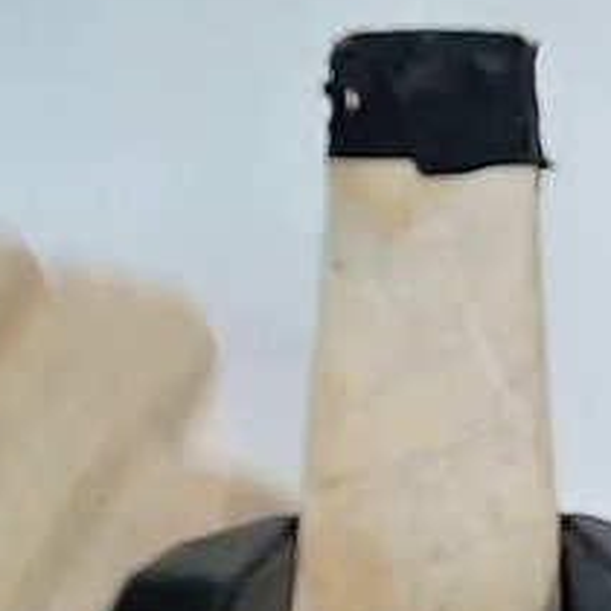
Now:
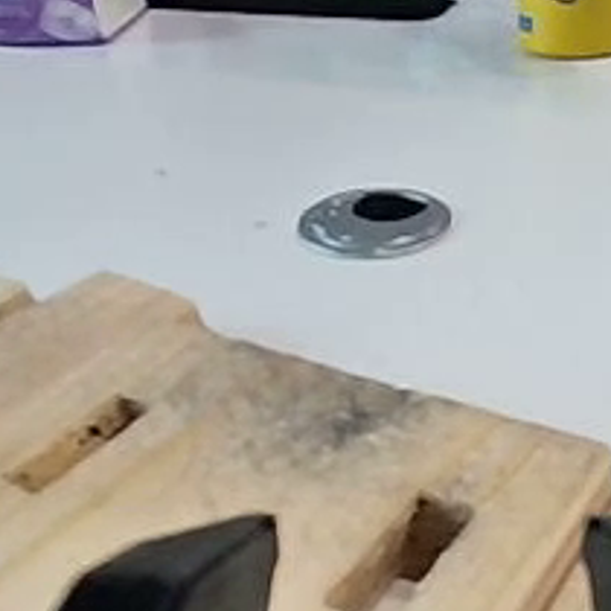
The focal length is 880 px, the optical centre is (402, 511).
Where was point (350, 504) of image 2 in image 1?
out of view
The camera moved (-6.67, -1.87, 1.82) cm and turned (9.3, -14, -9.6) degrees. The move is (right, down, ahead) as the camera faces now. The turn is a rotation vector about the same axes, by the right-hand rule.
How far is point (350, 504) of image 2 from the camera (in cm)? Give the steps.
Match in image 1: out of view, so can't triangulate
Depth ≈ 18.0 cm
